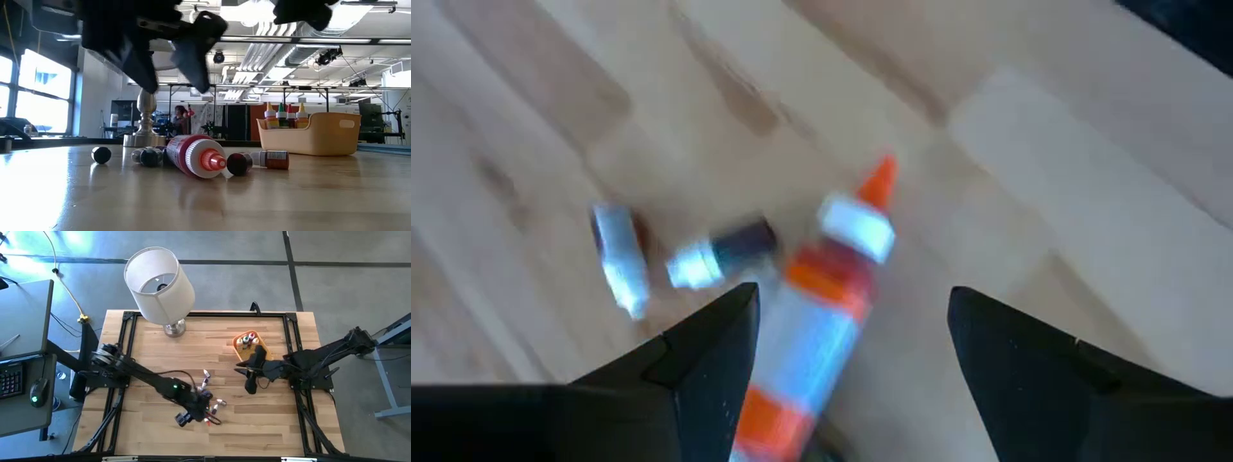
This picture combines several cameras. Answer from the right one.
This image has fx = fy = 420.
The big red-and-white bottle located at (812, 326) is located 41 mm from the end effector's fingertips.
